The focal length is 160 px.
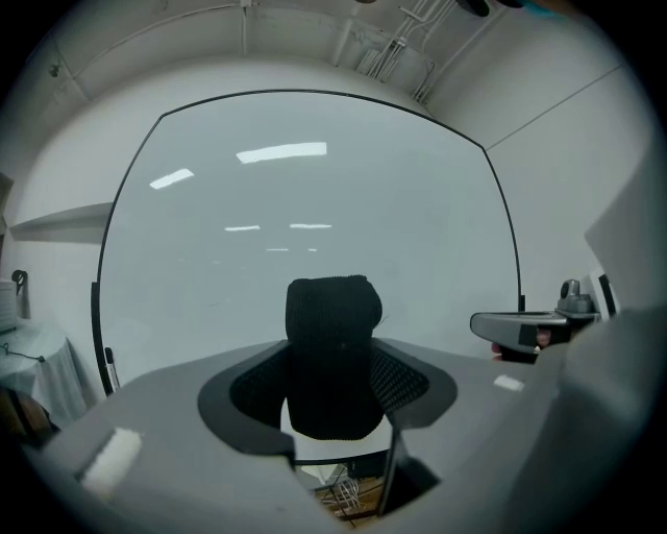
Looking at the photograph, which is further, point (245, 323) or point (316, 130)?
point (316, 130)

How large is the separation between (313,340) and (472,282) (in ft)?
1.241

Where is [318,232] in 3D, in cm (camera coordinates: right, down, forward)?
(-2.5, -5.9, 27.5)

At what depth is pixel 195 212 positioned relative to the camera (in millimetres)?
274

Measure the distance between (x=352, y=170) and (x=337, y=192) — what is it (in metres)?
0.068

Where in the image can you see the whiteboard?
[314,189]

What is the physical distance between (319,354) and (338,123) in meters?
0.479

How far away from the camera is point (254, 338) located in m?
0.246

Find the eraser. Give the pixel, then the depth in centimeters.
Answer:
[334,354], 8.7 centimeters

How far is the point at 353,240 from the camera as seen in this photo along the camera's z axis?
276mm

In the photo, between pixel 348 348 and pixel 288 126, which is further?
pixel 288 126

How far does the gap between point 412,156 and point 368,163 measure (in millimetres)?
125

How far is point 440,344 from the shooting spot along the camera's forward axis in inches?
10.02

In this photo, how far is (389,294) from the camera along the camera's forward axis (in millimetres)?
260

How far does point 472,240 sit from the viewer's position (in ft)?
0.978

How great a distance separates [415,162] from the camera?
1.034ft

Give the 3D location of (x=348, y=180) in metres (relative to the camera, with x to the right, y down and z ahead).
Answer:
(0.033, -0.171, 0.296)

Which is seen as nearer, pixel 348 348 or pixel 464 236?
pixel 348 348

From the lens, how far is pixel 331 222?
279 millimetres
